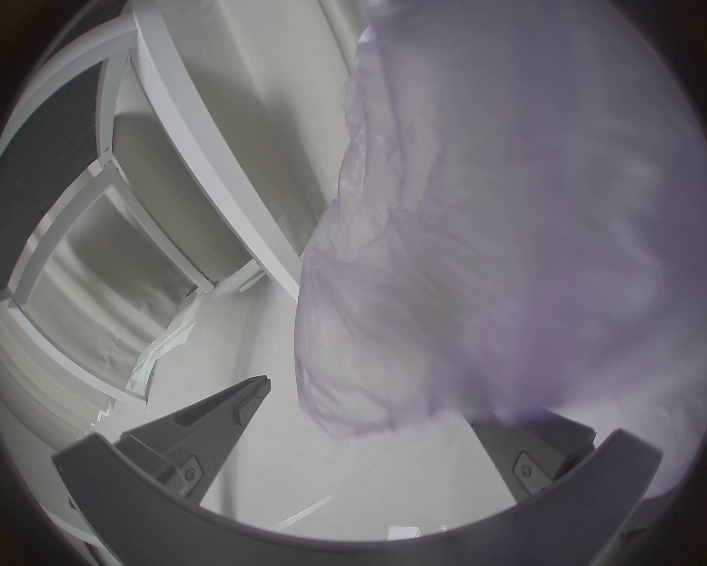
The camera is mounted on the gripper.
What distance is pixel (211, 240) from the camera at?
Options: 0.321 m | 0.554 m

0.321 m

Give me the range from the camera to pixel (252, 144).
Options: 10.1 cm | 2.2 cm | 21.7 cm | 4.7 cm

21.7 cm

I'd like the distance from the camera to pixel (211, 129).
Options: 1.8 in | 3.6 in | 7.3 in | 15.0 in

3.6 in

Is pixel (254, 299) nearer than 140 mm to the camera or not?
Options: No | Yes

No

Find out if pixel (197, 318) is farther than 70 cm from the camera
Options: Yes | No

No

